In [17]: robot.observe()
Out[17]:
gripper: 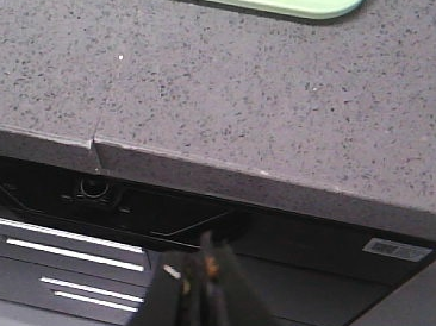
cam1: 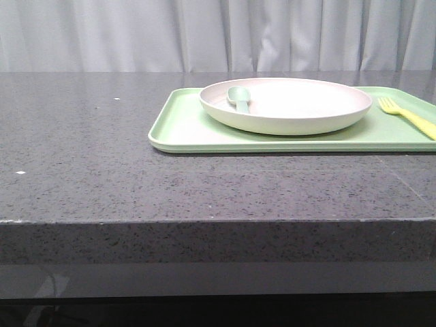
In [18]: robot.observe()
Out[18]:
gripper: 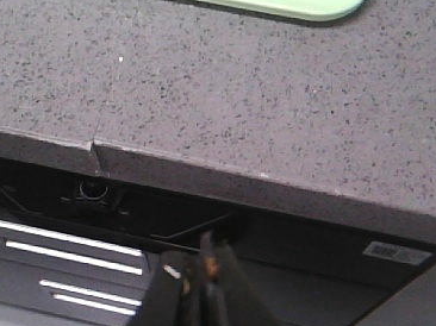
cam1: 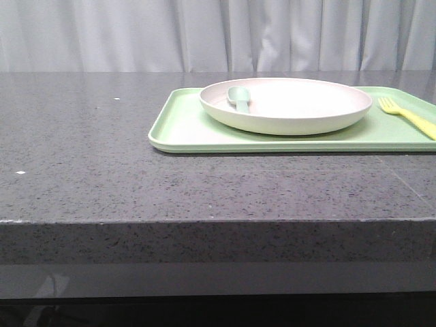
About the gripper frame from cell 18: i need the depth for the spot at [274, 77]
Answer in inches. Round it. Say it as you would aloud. Fourteen inches
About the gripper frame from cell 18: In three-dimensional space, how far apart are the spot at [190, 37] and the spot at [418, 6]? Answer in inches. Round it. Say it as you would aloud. Six inches
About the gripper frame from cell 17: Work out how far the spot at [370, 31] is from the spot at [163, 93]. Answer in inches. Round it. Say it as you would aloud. Five inches
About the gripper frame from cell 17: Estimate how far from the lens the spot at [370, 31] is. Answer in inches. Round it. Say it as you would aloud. Fourteen inches
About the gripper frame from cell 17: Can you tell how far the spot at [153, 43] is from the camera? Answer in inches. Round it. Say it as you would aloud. Fourteen inches
